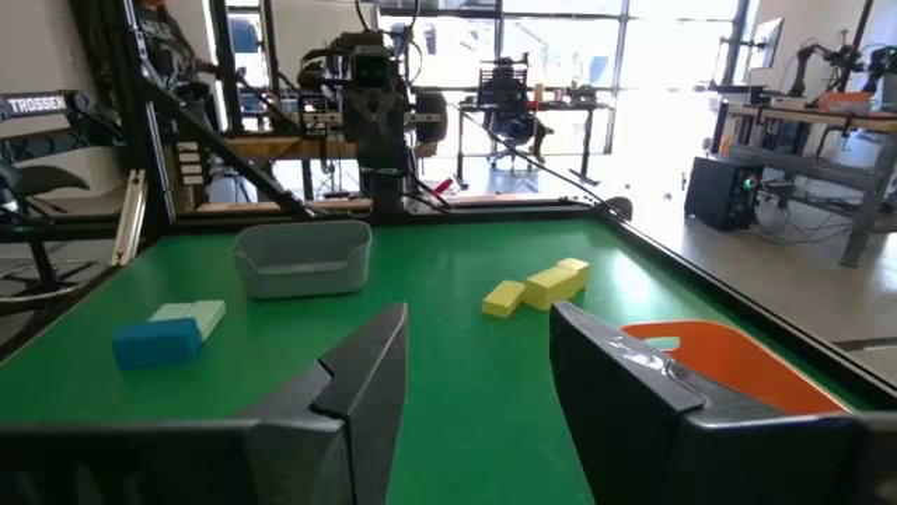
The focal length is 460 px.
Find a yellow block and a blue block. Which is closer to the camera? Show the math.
Yellow block: at (502, 300), depth ~ 48.9 cm
Blue block: at (154, 344), depth ~ 38.9 cm
Depths: 38.9 < 48.9
Closer to the camera: blue block
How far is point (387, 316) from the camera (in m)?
0.10
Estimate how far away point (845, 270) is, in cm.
270.8
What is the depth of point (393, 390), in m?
0.09
